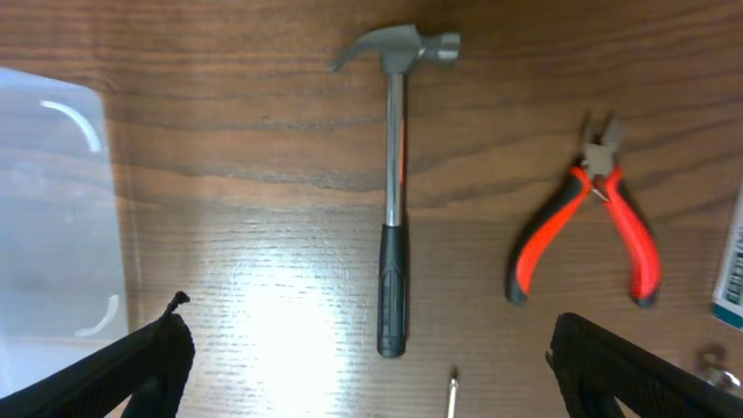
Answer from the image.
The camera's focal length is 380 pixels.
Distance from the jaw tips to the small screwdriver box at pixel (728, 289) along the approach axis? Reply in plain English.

9.7 cm ahead.

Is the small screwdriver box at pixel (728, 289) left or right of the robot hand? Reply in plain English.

Right, judging by the image.

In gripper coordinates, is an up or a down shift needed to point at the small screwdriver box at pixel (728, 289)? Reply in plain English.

It's down.

